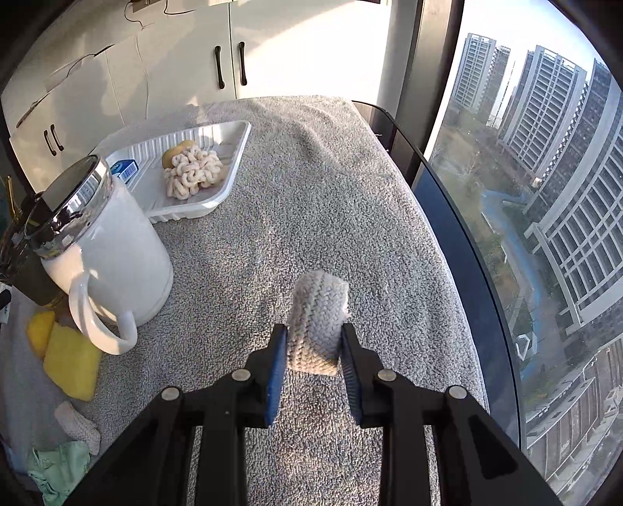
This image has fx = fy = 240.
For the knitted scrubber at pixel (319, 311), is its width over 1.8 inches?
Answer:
Nope
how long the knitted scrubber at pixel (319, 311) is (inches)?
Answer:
About 2.1 inches
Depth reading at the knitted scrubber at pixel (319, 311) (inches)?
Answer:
About 4.4 inches
